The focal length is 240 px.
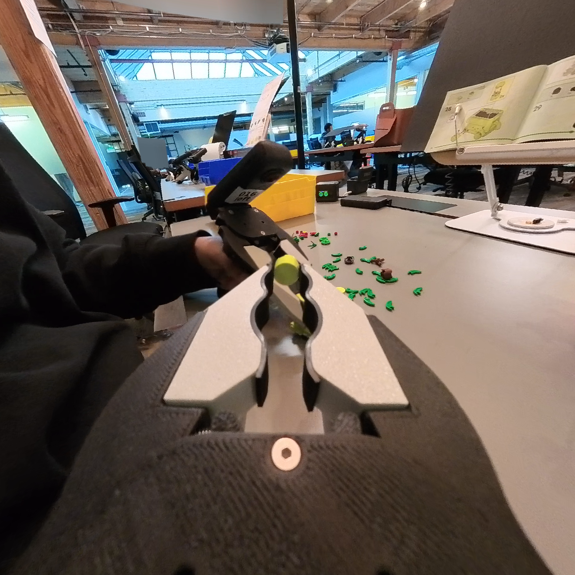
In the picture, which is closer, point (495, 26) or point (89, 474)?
point (89, 474)

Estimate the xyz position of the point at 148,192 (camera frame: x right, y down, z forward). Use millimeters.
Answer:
(-2266, -1556, 3947)

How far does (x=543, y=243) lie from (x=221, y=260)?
1.609ft

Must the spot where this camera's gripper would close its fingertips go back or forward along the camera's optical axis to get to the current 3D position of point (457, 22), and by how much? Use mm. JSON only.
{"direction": "forward", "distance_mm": 285}

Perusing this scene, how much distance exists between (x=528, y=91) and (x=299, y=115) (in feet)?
5.22

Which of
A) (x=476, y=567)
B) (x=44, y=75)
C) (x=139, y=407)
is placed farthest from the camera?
(x=44, y=75)

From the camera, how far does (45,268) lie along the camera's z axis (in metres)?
0.24

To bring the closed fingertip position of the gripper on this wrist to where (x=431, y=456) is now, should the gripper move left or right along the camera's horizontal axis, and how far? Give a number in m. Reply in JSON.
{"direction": "right", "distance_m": 0.032}

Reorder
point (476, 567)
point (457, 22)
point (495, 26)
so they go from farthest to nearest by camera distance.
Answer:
1. point (457, 22)
2. point (495, 26)
3. point (476, 567)

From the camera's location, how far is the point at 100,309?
319 millimetres

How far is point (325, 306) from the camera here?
0.323 ft

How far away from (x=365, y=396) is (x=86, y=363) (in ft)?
0.70

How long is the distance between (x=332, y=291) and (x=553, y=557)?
0.530 feet

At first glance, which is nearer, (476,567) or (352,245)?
(476,567)

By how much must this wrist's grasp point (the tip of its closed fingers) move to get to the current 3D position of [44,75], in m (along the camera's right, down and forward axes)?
(-1.337, -1.156, 1.176)

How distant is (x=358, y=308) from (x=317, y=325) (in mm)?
20

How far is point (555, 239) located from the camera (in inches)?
15.12

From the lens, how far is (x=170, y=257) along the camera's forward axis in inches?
12.33

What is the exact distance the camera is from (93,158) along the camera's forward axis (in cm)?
155.1

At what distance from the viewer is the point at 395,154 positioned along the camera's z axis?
85.59 inches

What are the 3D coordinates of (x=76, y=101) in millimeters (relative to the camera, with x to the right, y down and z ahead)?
(-4254, -3741, 4865)

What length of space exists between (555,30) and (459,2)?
202 millimetres

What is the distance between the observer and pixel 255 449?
51mm

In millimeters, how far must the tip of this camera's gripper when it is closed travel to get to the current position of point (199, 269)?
199

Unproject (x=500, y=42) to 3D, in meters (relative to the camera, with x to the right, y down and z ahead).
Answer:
(0.339, -0.389, 0.384)

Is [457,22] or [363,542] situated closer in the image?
[363,542]

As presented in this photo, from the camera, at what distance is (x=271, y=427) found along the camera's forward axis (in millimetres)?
181
